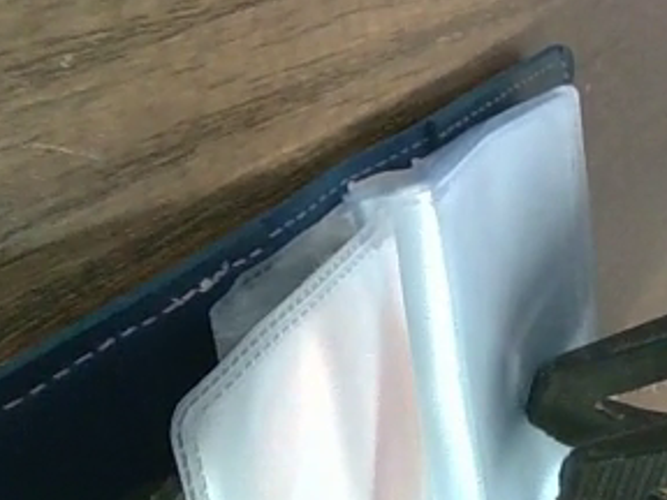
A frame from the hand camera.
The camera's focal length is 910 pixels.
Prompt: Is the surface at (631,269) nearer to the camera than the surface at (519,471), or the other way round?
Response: the surface at (519,471)

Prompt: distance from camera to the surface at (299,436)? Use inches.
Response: roughly 4.6 inches

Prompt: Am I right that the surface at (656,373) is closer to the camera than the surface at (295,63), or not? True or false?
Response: false

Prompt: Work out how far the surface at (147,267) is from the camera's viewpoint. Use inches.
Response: roughly 4.6 inches

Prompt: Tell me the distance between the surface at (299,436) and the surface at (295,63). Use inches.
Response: roughly 2.1 inches

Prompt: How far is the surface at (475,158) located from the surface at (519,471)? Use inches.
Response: roughly 2.6 inches

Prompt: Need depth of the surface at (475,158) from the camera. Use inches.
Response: roughly 6.0 inches

